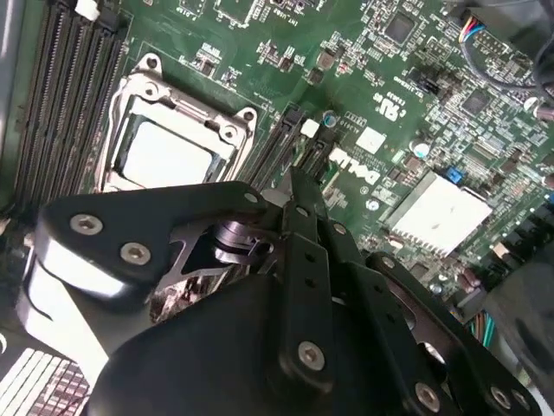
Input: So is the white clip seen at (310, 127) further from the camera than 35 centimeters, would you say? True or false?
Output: False
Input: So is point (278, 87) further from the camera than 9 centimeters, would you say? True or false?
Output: True
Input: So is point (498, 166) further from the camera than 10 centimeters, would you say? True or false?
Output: True
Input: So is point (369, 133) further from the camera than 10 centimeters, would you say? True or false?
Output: True
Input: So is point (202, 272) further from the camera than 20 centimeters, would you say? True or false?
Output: False
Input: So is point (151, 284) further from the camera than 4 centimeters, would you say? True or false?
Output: True
